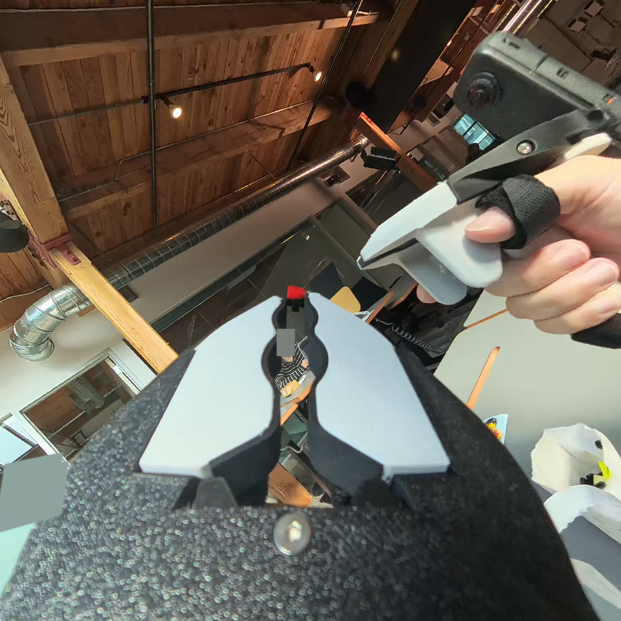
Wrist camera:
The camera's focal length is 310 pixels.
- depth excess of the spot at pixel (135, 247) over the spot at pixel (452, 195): 386.4 cm
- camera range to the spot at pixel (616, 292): 17.9 cm
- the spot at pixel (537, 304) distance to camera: 18.8 cm
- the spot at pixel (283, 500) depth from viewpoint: 231.6 cm
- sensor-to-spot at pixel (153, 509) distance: 5.4 cm
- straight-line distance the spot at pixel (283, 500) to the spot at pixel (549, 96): 267.1 cm
